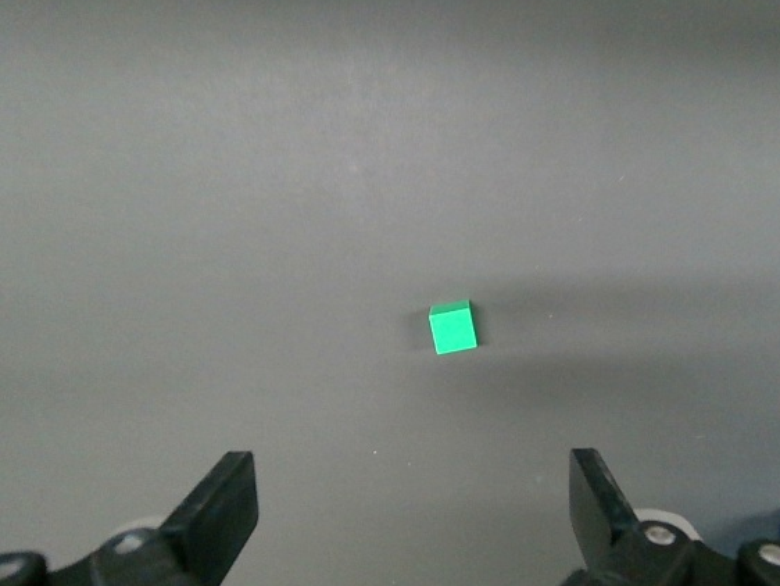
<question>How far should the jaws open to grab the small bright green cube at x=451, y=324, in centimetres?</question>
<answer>Probably around 3 centimetres.</answer>
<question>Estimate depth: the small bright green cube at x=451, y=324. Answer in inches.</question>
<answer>18 inches.</answer>
